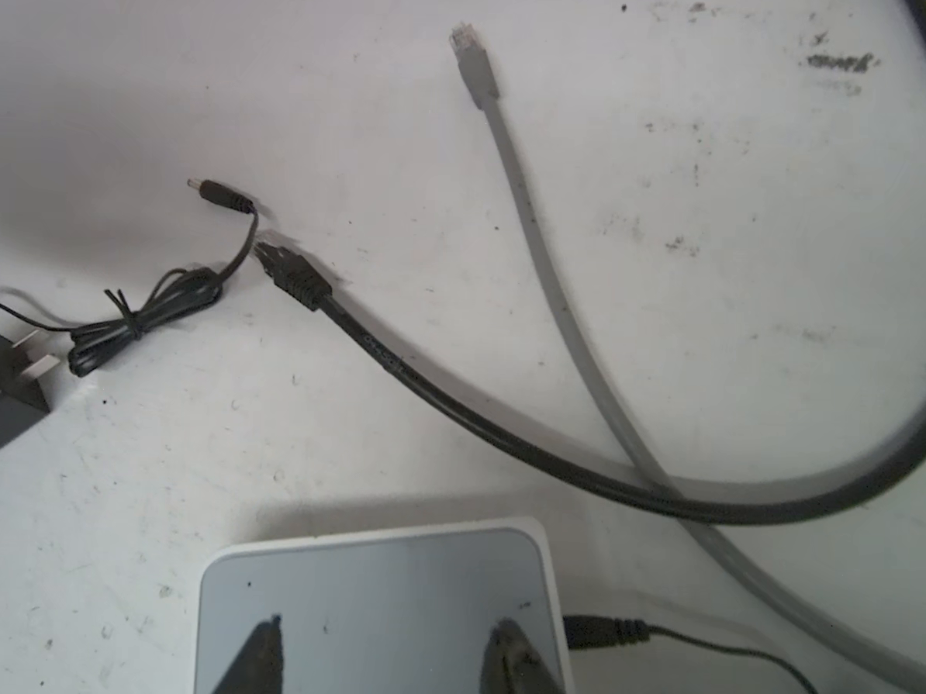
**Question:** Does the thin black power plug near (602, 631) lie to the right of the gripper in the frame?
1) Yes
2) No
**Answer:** 1

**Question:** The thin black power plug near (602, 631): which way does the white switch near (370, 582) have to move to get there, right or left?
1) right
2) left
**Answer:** 1

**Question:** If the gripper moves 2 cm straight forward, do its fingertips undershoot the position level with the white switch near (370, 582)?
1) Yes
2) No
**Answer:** 1

